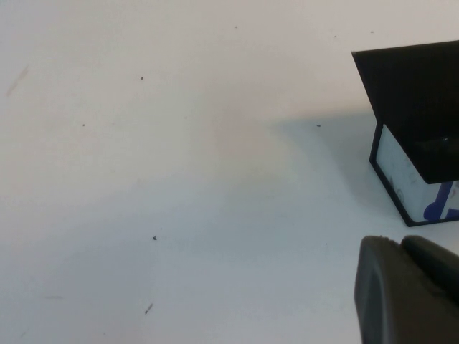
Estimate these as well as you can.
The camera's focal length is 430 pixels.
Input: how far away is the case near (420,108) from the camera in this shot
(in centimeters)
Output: Approximately 31.2 centimeters.
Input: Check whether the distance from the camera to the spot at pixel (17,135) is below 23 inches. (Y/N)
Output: Y.
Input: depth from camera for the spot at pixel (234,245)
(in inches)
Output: It's roughly 12.5 inches from the lens.
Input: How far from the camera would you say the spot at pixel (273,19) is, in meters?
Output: Around 0.580 meters.
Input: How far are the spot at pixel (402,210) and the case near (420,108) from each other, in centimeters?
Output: I'd say 7.5 centimeters.
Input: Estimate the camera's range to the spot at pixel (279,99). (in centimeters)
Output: 44.6 centimeters, roughly.
